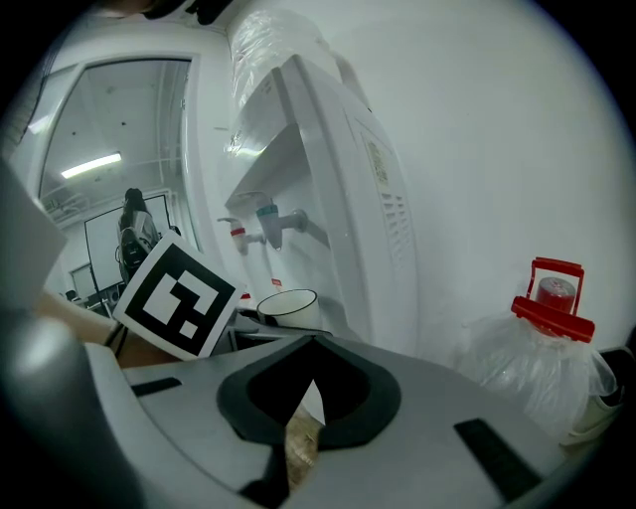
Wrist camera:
Comparing how far the surface at (443, 236) and the surface at (368, 199) are from the camera, the farther is the surface at (443, 236).
Seen from the camera, of the surface at (240, 324) and the surface at (358, 268) the further one is the surface at (358, 268).
From where the picture was taken, the surface at (385, 173) is about 199mm away.
From the viewpoint of this photo, the surface at (428, 197) is 265mm away.
